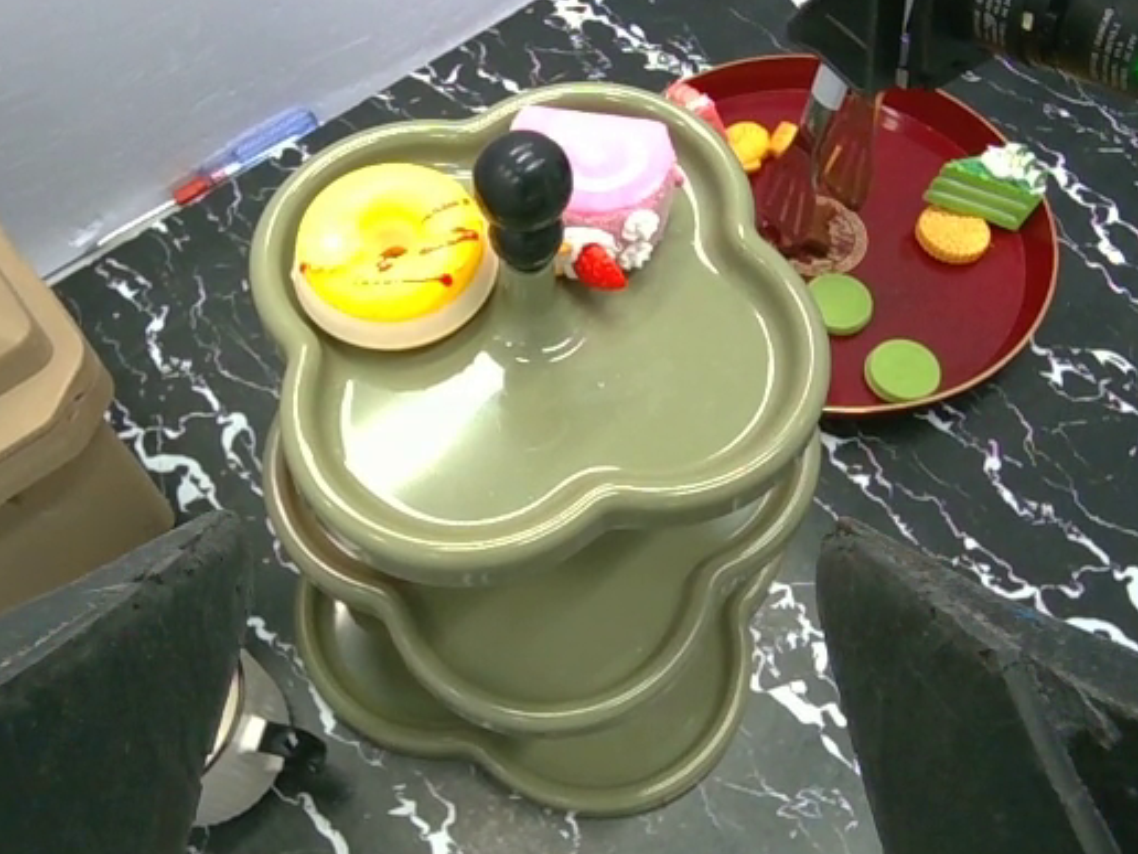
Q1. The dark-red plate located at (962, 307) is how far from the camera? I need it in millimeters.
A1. around 617 millimeters

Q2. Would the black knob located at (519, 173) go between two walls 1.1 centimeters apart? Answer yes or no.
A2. no

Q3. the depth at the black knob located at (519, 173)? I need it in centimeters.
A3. around 27 centimeters

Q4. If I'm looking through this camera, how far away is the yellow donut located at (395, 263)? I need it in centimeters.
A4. around 31 centimeters

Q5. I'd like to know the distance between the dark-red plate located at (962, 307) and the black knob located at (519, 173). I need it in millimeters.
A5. around 448 millimeters

